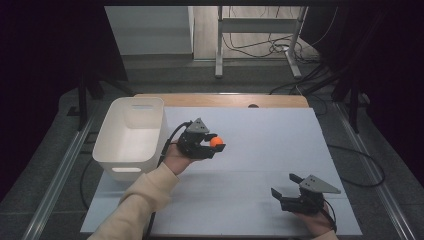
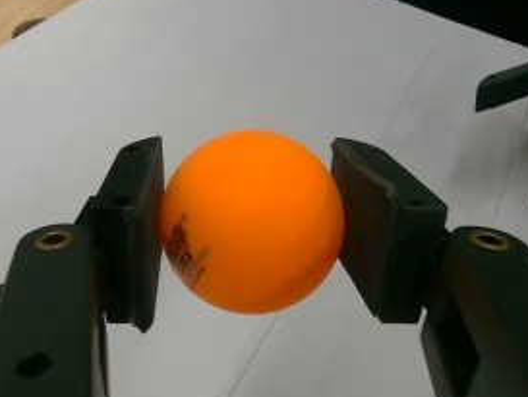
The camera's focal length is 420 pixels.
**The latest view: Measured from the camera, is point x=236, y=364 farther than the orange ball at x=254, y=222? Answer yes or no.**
Yes.

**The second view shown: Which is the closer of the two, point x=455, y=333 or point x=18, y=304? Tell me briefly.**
Point x=18, y=304 is closer.

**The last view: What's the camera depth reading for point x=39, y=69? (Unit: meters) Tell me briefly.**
I'd say 0.317 meters.

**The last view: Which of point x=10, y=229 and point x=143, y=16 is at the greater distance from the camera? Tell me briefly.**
Point x=143, y=16, by depth.

